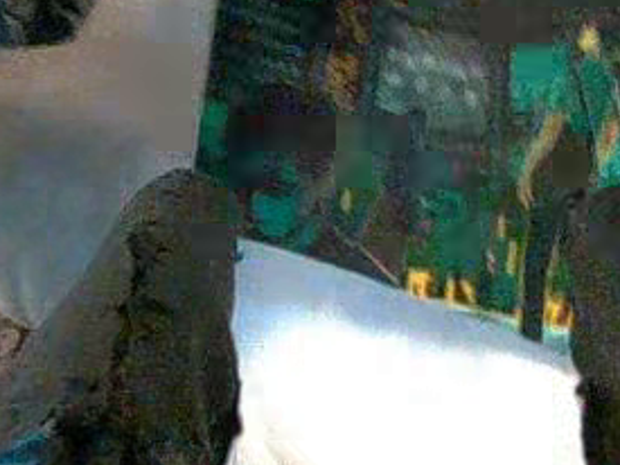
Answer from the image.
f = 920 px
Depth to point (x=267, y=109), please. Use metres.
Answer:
Around 0.224 m.
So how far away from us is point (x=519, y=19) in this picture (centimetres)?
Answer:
The camera is 19.7 cm from point (x=519, y=19).
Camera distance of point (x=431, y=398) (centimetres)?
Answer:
That's 22.3 cm.
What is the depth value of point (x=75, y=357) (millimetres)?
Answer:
Roughly 69 mm.
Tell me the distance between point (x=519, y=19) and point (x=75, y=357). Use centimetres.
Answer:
15.4 cm
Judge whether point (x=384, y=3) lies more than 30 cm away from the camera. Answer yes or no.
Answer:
No
